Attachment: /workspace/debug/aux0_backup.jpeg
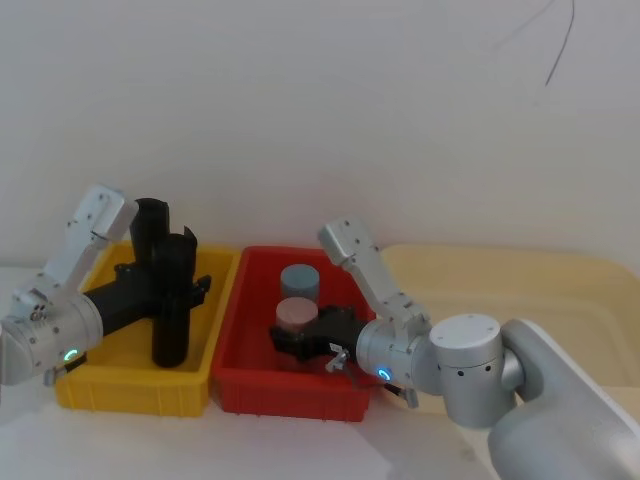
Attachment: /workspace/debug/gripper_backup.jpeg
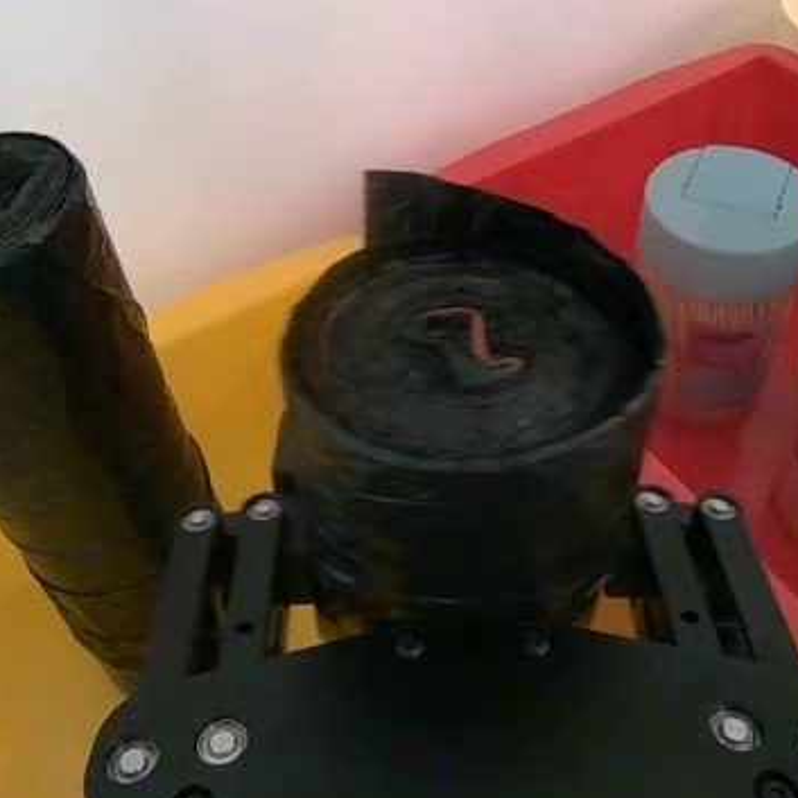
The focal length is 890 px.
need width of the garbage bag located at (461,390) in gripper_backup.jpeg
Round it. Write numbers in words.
Five centimetres
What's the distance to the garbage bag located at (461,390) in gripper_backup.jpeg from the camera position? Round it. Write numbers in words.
Twelve centimetres
